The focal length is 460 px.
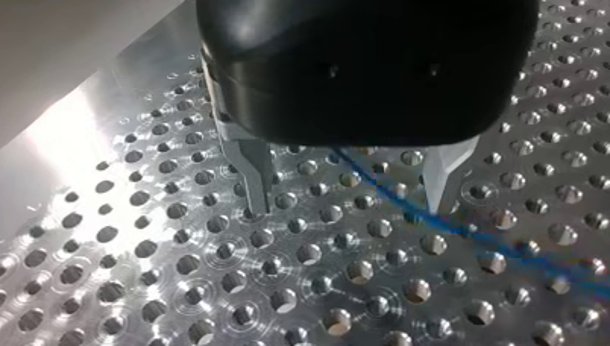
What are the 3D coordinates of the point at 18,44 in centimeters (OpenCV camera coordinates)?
(-19.3, -8.6, 31.8)

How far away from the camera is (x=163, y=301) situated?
6.39 inches

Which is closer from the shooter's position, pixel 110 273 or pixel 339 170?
pixel 110 273

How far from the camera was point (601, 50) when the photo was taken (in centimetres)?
22.8

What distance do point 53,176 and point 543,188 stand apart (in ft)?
0.690

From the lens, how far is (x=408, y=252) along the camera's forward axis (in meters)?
0.162

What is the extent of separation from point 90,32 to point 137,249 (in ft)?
0.658

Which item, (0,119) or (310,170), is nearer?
(310,170)

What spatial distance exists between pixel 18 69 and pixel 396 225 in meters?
0.259

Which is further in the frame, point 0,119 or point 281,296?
point 0,119

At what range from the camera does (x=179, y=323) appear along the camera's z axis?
0.155m

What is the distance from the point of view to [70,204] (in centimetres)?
20.2

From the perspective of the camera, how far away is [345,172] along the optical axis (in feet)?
0.635

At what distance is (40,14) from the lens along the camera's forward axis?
0.347m

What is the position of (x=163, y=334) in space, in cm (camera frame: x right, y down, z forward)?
(-4.7, 5.4, 15.3)

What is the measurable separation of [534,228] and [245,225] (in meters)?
0.107

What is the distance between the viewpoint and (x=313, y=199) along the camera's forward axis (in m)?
0.186
